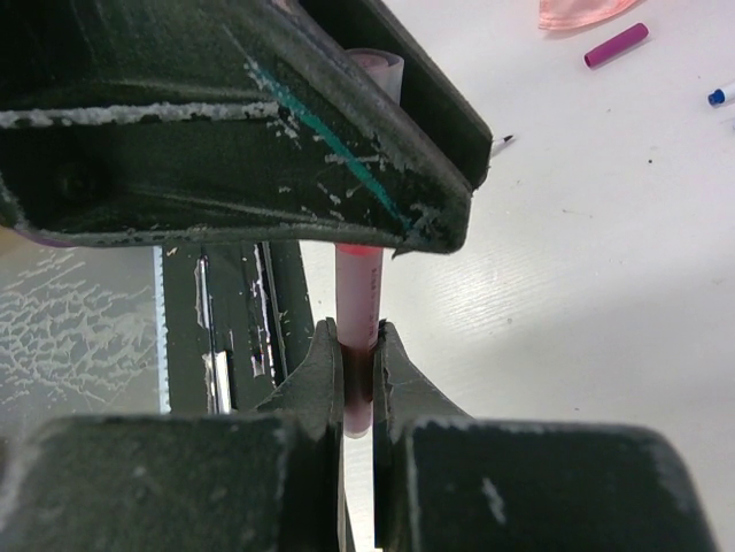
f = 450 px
Query: When you look at this photo, can you tell me which of the two, the point at x=557, y=176 or the point at x=711, y=206, is positioned farther away from the camera that took it?
Result: the point at x=557, y=176
Query: When you look at this photo, can you tell me which of the two, the point at x=195, y=344 or the point at x=588, y=260, is positioned farther away from the camera that took it?
Result: the point at x=195, y=344
Query: When you look at this photo, can you tell me which of the two, the point at x=579, y=66 or the point at x=381, y=143, is positioned farther away from the camera that took it?
Result: the point at x=579, y=66
Query: how far the point at x=557, y=176 from the point at x=195, y=344
I need it in centimeters.
Result: roughly 34.0 centimeters
Query: How far back from the lens is the point at x=489, y=94 (centimeters)?
Result: roughly 36.8 centimeters
Query: how far between the point at x=579, y=66 and the point at x=489, y=94
I need it in centimeters.
Result: roughly 6.9 centimeters
